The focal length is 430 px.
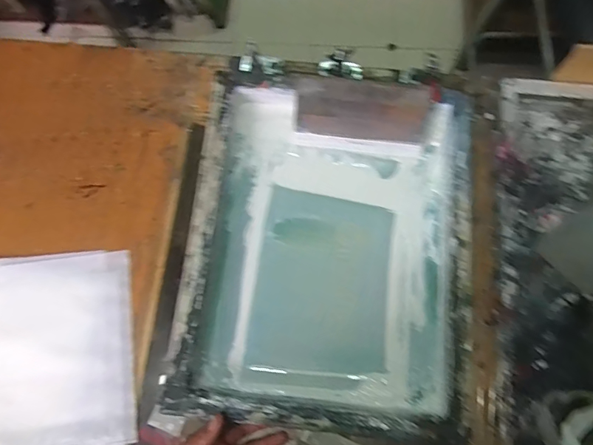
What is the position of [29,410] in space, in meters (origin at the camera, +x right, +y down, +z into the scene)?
(-0.333, 0.237, 0.543)

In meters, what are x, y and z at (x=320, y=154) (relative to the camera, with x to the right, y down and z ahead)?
(0.037, -0.096, 0.618)

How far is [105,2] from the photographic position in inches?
67.89

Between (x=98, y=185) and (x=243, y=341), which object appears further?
(x=98, y=185)

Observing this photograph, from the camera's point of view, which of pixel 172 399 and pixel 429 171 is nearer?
pixel 172 399

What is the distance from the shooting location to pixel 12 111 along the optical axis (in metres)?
0.68

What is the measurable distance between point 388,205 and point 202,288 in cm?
27.3

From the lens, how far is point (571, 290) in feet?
1.79

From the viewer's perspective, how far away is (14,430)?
0.53 m

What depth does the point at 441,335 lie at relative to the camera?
51.6 cm

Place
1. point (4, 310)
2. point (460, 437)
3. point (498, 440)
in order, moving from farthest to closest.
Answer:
1. point (4, 310)
2. point (498, 440)
3. point (460, 437)

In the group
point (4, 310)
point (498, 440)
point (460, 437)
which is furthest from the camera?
point (4, 310)

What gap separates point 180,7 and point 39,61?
110.7 cm

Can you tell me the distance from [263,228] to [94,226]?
0.791ft

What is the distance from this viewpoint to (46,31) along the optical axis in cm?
180.7

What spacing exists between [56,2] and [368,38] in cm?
121.1

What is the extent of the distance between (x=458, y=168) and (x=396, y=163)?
0.09 metres

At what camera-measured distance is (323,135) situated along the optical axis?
61.3cm

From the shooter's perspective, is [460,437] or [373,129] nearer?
[460,437]

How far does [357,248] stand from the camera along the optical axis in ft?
1.87

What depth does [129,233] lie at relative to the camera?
619 mm

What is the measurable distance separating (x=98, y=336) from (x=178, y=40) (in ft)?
4.90

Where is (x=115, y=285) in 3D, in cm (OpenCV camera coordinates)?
(-24.2, 8.7, 58.8)
